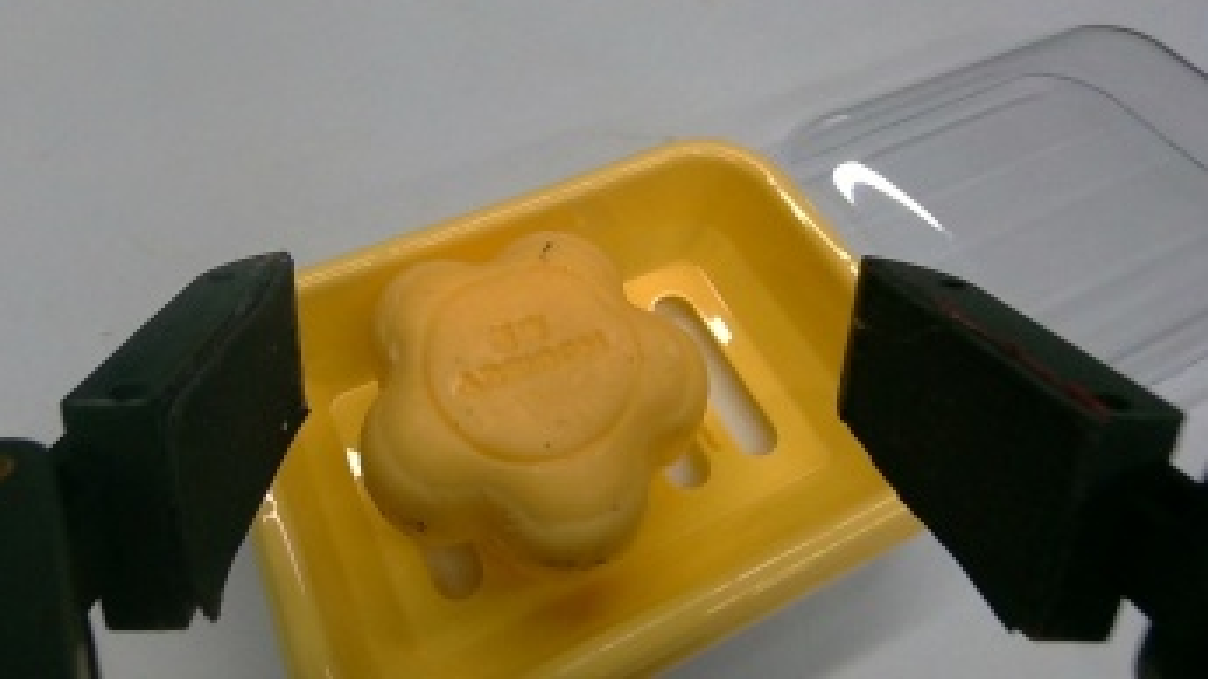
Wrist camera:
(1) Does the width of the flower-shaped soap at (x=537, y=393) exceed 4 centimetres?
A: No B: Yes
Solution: B
